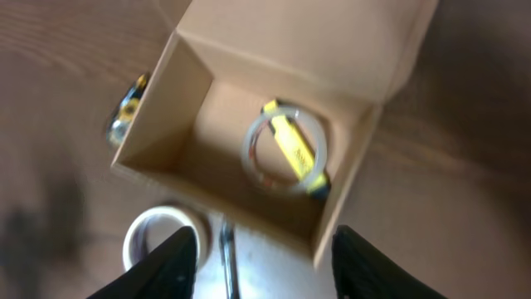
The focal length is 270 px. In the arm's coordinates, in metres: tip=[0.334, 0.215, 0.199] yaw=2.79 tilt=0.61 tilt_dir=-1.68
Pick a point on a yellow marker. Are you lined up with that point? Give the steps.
Yellow marker: at (290, 140)
Going straight down, the gripper lands at: (294, 209)
Error right in the picture ≈ -0.003 m
Error up in the picture ≈ 0.074 m
Picture right, in the arm's axes = (cos(yaw), sin(yaw)) = (cos(2.79), sin(2.79)) = (-0.939, 0.344)
Picture up, in the arm's axes = (-sin(yaw), cos(yaw)) = (-0.344, -0.939)
Move = error right × picture right + error up × picture up = -0.003 × (-0.939, 0.344) + 0.074 × (-0.344, -0.939) = (-0.023, -0.071) m
New position = tip + move = (0.334, 0.215) + (-0.023, -0.071) = (0.311, 0.144) m
Distance to move = √((-0.023)² + (-0.071)²) = 0.075 m
Lined up (within 0.02 m)? 0.075 ≥ 0.02, so no
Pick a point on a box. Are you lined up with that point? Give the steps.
Box: at (319, 53)
Going straight down, the gripper lands at: (294, 209)
Error right in the picture ≈ 0.027 m
Error up in the picture ≈ 0.129 m
Picture right, in the arm's axes = (cos(yaw), sin(yaw)) = (cos(2.79), sin(2.79)) = (-0.939, 0.344)
Picture up, in the arm's axes = (-sin(yaw), cos(yaw)) = (-0.344, -0.939)
Move = error right × picture right + error up × picture up = 0.027 × (-0.939, 0.344) + 0.129 × (-0.344, -0.939) = (-0.070, -0.112) m
New position = tip + move = (0.334, 0.215) + (-0.070, -0.112) = (0.264, 0.103) m
Distance to move = √((-0.070)² + (-0.112)²) = 0.132 m
Lined up (within 0.02 m)? 0.132 ≥ 0.02, so no
